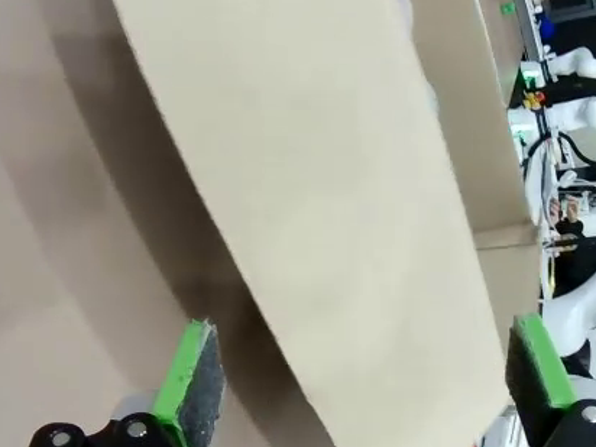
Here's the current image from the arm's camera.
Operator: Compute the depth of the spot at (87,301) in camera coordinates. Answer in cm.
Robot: 19.0
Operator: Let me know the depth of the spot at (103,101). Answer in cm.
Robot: 20.6
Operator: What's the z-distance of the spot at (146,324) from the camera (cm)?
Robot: 21.3
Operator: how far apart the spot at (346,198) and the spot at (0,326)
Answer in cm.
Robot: 14.6
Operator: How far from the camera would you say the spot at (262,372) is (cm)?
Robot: 27.0
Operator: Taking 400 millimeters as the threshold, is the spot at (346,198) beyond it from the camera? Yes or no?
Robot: no
